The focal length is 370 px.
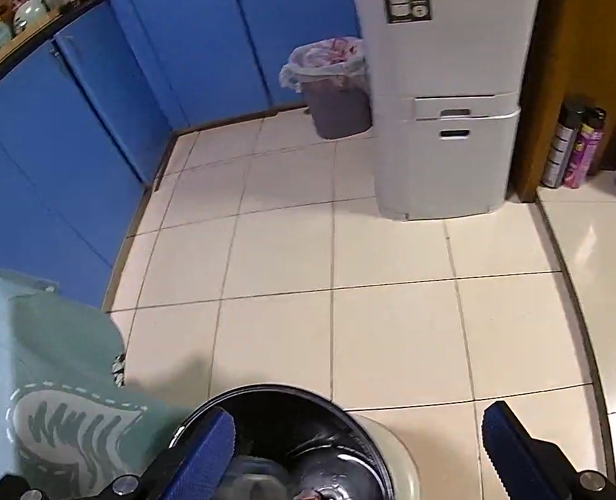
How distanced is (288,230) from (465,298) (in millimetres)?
510

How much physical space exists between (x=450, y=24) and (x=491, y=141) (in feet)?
1.005

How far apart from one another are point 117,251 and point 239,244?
0.444 meters

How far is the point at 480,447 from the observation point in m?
0.586

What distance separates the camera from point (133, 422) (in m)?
0.329

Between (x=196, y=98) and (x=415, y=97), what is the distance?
1017mm

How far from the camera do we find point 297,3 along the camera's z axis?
3.445 feet

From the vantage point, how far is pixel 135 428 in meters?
0.331

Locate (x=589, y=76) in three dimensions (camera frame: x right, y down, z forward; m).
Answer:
(0.628, -0.450, 0.613)

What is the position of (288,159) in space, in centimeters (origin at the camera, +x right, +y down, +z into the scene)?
(-7.2, -30.9, 124.0)

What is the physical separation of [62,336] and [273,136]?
3.786 ft

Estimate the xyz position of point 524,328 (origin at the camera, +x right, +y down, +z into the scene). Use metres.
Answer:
(0.477, 0.164, 0.705)

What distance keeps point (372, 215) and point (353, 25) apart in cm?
70.3

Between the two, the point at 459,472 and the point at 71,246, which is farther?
the point at 71,246

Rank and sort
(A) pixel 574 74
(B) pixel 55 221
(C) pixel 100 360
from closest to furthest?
(C) pixel 100 360 → (A) pixel 574 74 → (B) pixel 55 221

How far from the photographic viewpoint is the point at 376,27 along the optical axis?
0.573 meters

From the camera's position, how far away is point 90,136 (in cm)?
99.1

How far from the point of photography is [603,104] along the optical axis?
0.671 m

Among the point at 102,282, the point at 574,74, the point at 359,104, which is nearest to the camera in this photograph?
the point at 574,74

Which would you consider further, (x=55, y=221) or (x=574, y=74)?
(x=55, y=221)

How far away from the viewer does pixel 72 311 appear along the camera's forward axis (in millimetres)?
364

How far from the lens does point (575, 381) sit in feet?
1.971

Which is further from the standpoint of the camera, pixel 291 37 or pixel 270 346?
pixel 291 37
